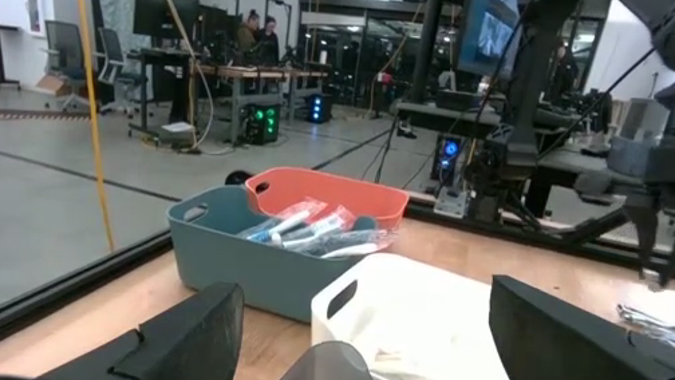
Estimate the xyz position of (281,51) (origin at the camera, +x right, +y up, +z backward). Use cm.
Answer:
(-63.5, 156.7, -499.5)

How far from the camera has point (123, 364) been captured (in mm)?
60

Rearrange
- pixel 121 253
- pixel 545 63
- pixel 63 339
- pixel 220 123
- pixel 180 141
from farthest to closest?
1. pixel 220 123
2. pixel 180 141
3. pixel 545 63
4. pixel 121 253
5. pixel 63 339

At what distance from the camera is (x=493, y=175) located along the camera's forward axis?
0.705 metres

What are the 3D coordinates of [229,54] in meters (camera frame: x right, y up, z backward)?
(-1.058, 1.325, -4.286)

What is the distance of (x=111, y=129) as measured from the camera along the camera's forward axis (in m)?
4.641

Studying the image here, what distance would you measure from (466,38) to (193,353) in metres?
1.292

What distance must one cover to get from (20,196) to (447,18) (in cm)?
274.3

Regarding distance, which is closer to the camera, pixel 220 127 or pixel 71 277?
pixel 71 277

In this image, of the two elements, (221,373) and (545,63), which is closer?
(221,373)

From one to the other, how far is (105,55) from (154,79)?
0.727 meters

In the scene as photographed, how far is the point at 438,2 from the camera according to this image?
4.242 ft

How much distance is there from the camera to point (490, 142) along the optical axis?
0.697m

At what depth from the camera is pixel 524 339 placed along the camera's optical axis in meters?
0.089

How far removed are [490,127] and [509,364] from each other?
1.188 metres

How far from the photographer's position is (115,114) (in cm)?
529.2

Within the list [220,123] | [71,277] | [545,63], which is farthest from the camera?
[220,123]

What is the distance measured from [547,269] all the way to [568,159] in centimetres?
67.7

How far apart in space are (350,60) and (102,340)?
4957 millimetres

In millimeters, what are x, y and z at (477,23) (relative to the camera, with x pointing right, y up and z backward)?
(392, 467, -1253)

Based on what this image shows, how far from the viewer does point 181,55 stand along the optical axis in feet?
13.143

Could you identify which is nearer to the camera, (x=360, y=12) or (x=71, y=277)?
(x=71, y=277)

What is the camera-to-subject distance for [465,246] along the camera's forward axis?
66.0cm
